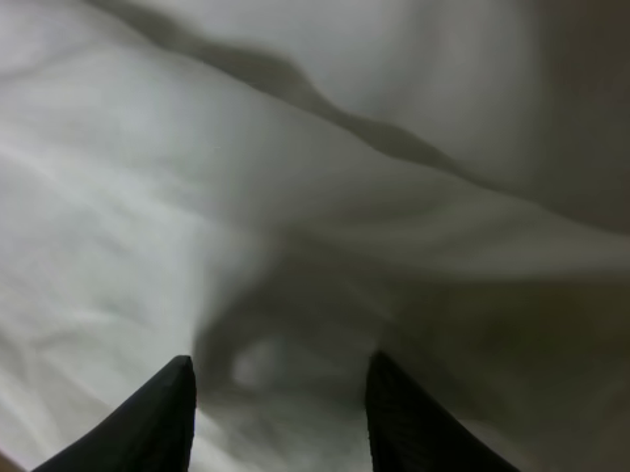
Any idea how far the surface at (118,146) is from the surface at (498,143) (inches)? 3.3 inches
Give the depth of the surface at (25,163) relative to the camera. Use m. 0.102 meters
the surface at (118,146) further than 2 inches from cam yes
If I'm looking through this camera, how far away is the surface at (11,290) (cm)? 10.6 centimeters
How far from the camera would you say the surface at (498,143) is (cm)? 9.0 centimeters
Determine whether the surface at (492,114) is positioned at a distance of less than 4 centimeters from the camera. no
